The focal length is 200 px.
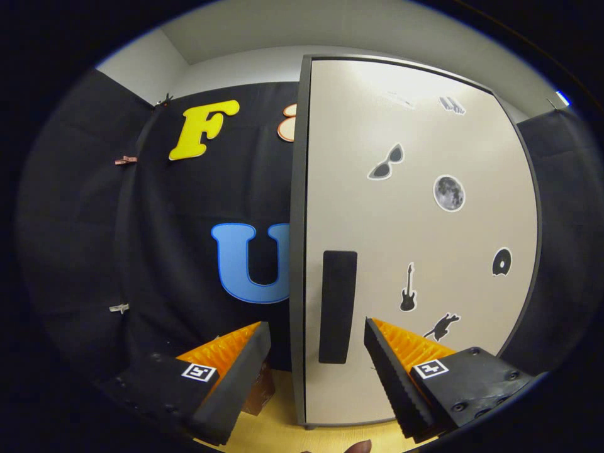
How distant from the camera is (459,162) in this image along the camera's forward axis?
0.199 metres

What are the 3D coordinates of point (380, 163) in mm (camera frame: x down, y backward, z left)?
(-83, -211, -89)

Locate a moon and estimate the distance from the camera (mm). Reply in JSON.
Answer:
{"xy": [450, 192], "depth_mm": 199}

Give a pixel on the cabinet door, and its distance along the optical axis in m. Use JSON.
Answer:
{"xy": [421, 238], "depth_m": 0.201}

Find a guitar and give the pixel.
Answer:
(407,293)

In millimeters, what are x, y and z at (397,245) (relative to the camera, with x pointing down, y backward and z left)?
(23, -204, -105)

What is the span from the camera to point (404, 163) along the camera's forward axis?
208 mm

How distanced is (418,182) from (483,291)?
20.6cm

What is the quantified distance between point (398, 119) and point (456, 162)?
104 mm

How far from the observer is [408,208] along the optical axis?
20.5cm

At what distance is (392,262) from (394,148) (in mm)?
155

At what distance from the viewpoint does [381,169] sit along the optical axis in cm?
21.0

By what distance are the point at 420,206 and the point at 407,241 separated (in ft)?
0.164

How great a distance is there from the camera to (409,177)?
0.206 m

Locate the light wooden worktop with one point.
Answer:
(280, 433)

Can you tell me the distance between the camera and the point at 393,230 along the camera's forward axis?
20.5 centimetres

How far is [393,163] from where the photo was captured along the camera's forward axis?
0.687 ft

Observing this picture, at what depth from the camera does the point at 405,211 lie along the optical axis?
0.205m
